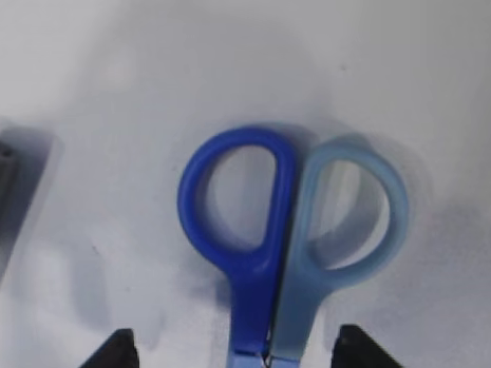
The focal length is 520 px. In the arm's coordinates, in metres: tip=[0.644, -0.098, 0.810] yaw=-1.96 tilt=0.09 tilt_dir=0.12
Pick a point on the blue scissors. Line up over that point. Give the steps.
Blue scissors: at (271, 317)
Spot straight below the gripper: (232, 329)
Error right in the picture ≈ 0.010 m
Error up in the picture ≈ 0.002 m
Picture right, in the arm's axes = (cos(yaw), sin(yaw)) = (cos(-1.96), sin(-1.96)) = (-0.379, -0.925)
Picture up, in the arm's axes = (-sin(yaw), cos(yaw)) = (0.925, -0.379)
Move = error right * picture right + error up * picture up = 0.010 * (-0.379, -0.925) + 0.002 * (0.925, -0.379) = (-0.002, -0.010) m
Goal = tip + move = (0.644, -0.098) + (-0.002, -0.010) = (0.642, -0.108) m
Distance to move = sqrt((-0.002)^2 + (-0.010)^2) = 0.010 m
Lined up already (within 0.02 m)? 0.010 < 0.02, so yes
